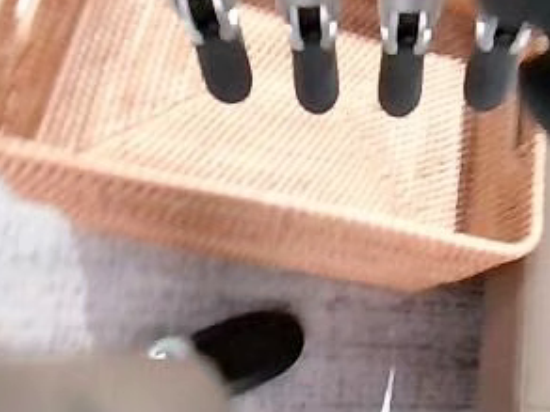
Given the spot at pixel (522, 292) and the spot at pixel (63, 113), the farther one from the lens is the spot at pixel (63, 113).
The distance from the camera to the spot at pixel (294, 322) comes out to 62 centimetres.
The spot at pixel (264, 217) appears at a camera distance of 44 centimetres.
In the real scene, the spot at pixel (63, 113) and the spot at pixel (417, 128) are separated by 33 centimetres, point to point.
The spot at pixel (417, 128) sits 60 centimetres from the camera.
The estimated depth of the spot at pixel (434, 249) from the camera is 42 centimetres.
Straight-line distance, the spot at pixel (522, 292) to the spot at pixel (264, 217): 21 centimetres.
